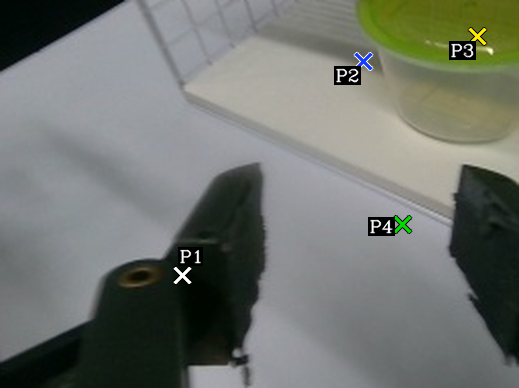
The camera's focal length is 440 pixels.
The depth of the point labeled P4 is 21.5 centimetres.
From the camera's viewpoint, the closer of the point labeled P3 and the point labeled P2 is the point labeled P3.
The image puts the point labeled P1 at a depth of 7.6 centimetres.
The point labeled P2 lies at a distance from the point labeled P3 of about 11.4 centimetres.
